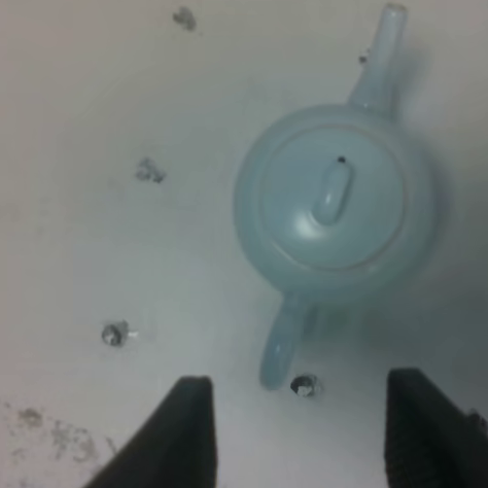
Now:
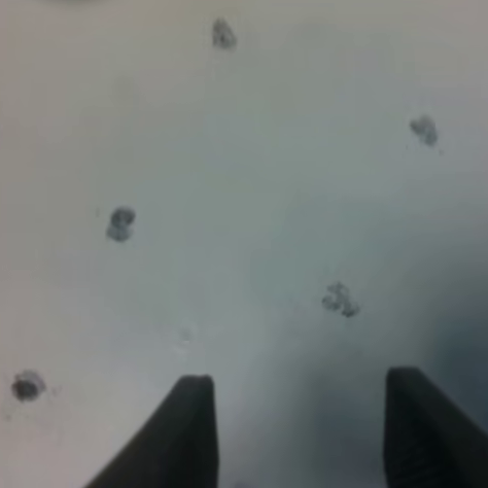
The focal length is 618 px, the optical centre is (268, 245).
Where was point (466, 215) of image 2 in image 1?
[229, 81]
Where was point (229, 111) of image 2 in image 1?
[29, 45]
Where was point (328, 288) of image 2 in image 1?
[138, 164]
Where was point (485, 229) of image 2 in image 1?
[244, 88]
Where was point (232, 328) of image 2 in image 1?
[73, 213]
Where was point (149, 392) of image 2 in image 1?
[24, 274]
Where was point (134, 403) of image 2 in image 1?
[14, 284]
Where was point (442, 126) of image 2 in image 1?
[197, 14]
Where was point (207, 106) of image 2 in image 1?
[11, 45]
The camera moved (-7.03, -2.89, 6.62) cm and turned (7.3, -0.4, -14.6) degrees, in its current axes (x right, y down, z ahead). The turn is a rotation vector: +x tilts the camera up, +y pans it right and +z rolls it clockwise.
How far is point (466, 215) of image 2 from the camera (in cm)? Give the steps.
Match in image 1: (229, 81)
Lens distortion: small
Without the rotation = (229, 81) rotated by (-7.3, 0.4, 14.6) degrees = (266, 158)
Shift in x = 266 − 466 = -200 px
Pixels from centre = 266 − 268 = -2 px
Depth = (focal length × move right − pixels from centre × move ahead) ÷ shift = (618 × (-7.03) − (-2) × 6.62) ÷ (-200) = (-4344.54 − (-13.24)) ÷ (-200) = -4331.3 ÷ (-200) = 21.7 cm
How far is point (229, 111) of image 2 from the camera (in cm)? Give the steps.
Match in image 1: (29, 45)
Lens distortion: small
Without the rotation = (29, 45) rotated by (-7.3, 0.4, 14.6) degrees = (89, 78)
Shift in x = 89 − 229 = -140 px
Pixels from centre = 89 − 268 = -179 px
Depth = (focal length × move right − pixels from centre × move ahead) ÷ shift = (618 × (-7.03) − (-179) × 6.62) ÷ (-140) = (-4344.54 − (-1184.98)) ÷ (-140) = -3159.56 ÷ (-140) = 22.6 cm
